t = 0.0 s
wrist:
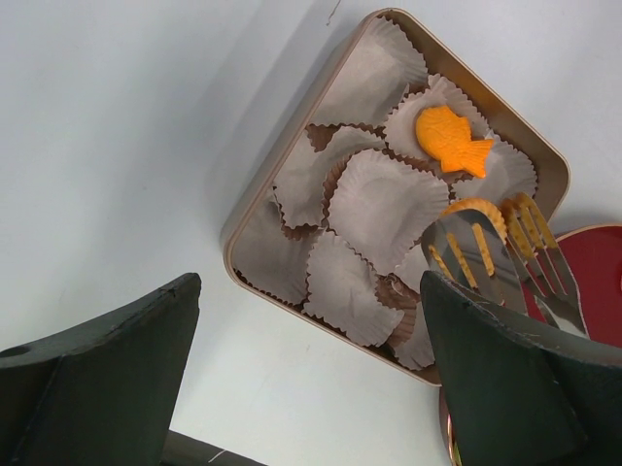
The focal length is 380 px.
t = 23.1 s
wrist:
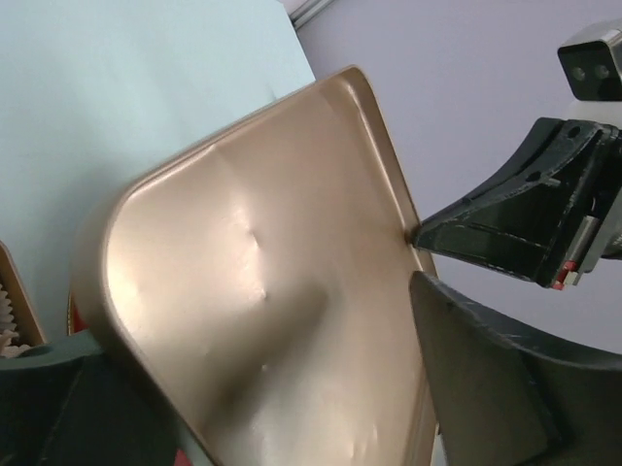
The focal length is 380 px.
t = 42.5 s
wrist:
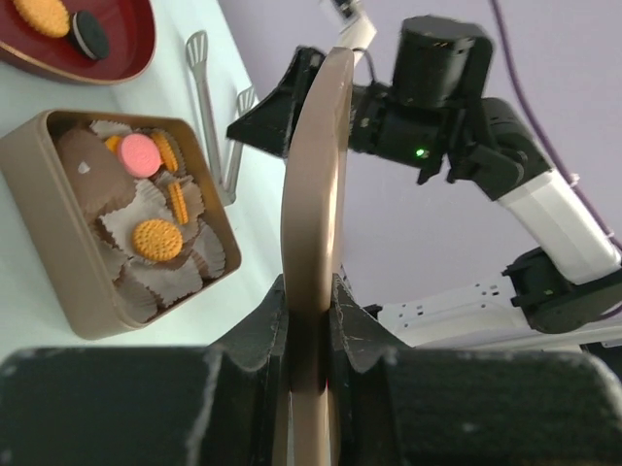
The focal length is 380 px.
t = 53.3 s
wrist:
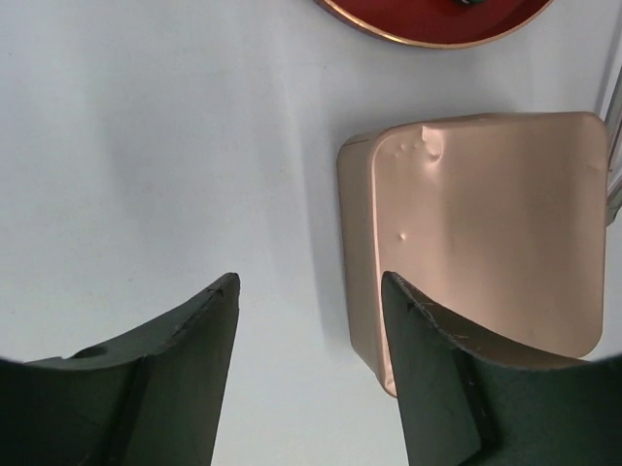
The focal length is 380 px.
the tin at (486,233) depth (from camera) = 9.9 inches
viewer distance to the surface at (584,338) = 11.4 inches
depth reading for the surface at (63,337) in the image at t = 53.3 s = 9.8 inches
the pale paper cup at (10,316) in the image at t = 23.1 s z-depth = 9.2 inches
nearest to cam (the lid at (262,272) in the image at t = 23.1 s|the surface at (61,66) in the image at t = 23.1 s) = The lid at (262,272) in the image at t = 23.1 s
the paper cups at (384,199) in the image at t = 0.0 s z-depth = 11.2 inches
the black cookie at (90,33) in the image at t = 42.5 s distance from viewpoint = 15.2 inches
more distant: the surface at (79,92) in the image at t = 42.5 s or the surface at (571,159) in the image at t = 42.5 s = The surface at (571,159) in the image at t = 42.5 s
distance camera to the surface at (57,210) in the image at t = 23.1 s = 11.9 inches
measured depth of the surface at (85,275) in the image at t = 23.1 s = 3.1 inches
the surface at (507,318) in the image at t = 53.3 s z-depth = 10.5 inches
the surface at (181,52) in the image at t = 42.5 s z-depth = 22.2 inches
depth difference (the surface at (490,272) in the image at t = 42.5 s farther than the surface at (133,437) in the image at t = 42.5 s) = 31.8 inches
